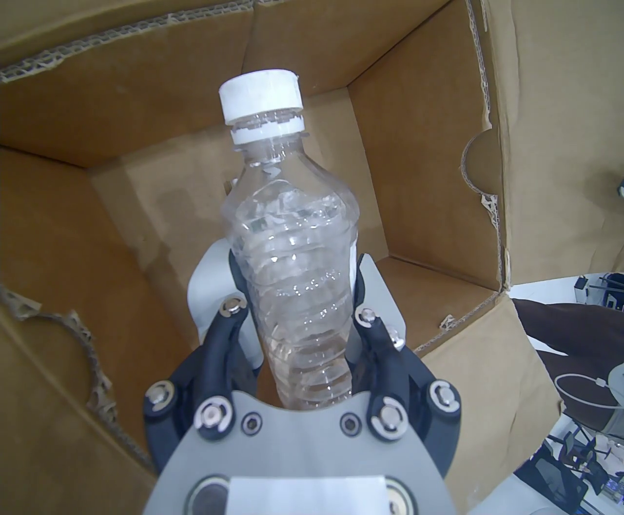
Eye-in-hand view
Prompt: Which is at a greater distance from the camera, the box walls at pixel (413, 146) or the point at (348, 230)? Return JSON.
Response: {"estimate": "box walls at pixel (413, 146)"}

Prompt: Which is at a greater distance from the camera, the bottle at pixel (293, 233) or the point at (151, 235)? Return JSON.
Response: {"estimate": "point at (151, 235)"}

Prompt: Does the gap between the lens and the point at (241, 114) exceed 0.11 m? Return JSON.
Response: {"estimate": false}

